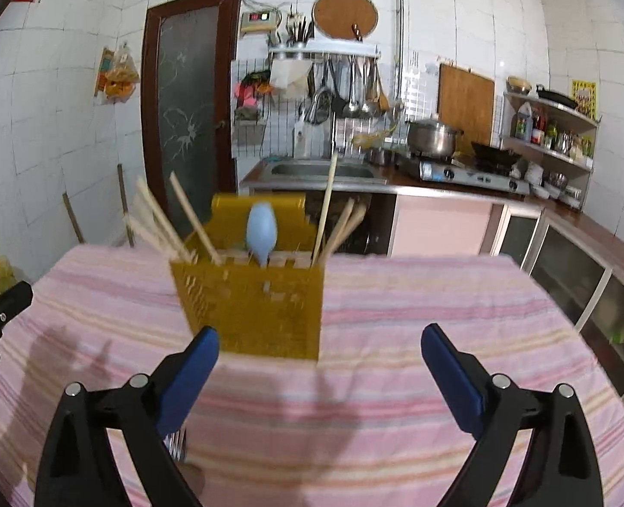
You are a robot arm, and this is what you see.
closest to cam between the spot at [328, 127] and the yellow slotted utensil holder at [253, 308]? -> yellow slotted utensil holder at [253, 308]
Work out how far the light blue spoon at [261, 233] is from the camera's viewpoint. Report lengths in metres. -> 0.274
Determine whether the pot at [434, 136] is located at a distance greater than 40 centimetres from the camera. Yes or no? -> Yes
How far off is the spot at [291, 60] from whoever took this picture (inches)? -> 42.3
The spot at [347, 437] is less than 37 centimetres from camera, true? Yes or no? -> Yes
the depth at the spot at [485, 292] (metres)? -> 0.382
